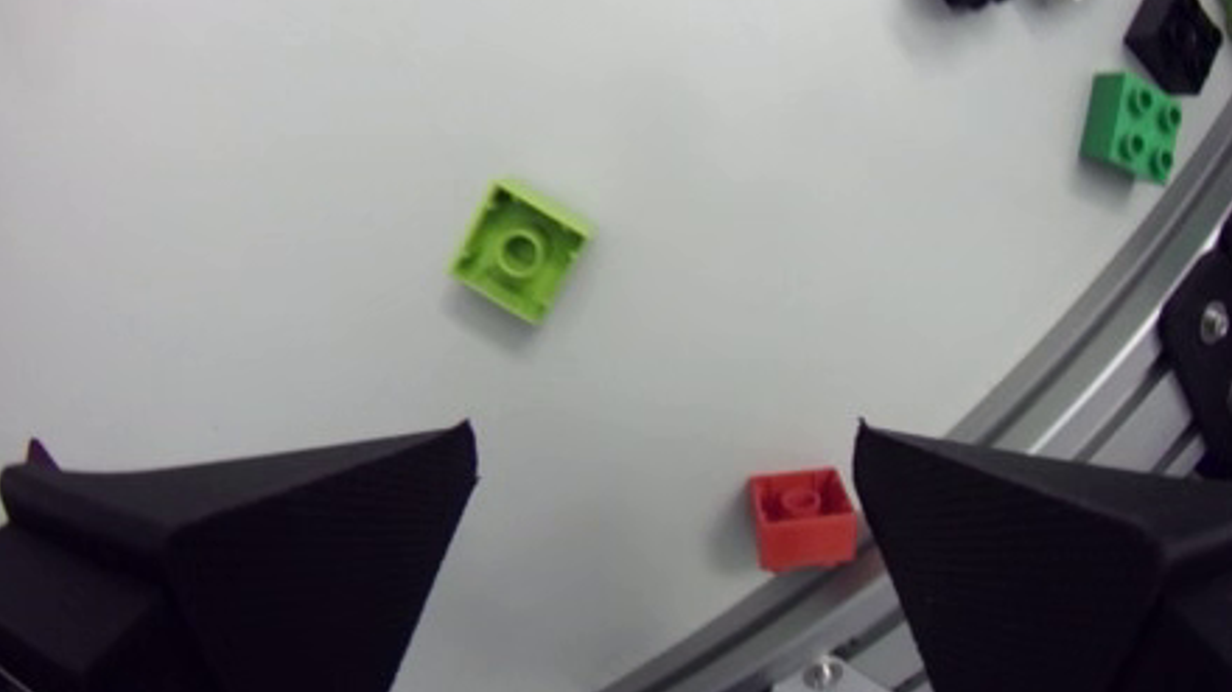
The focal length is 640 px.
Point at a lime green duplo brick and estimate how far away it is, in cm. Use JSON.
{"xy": [530, 236], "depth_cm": 17.5}
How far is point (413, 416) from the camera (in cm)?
21.4
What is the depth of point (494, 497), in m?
0.22
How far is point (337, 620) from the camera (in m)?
0.06
